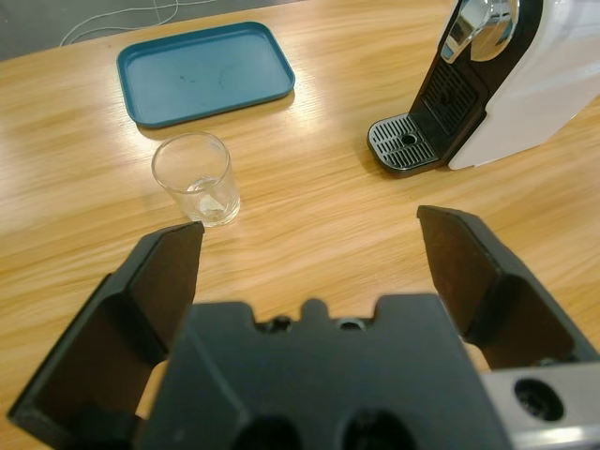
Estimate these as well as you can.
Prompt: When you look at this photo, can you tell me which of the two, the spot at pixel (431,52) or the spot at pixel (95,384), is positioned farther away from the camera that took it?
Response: the spot at pixel (431,52)

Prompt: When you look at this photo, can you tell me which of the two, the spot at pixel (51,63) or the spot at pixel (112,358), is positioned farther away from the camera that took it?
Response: the spot at pixel (51,63)

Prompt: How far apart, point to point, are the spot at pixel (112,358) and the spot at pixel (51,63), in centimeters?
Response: 56.4 cm

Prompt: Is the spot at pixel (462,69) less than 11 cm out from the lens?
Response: no

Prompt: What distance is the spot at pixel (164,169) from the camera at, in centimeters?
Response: 28.2 cm

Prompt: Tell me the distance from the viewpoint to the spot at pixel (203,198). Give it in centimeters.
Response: 27.0 cm

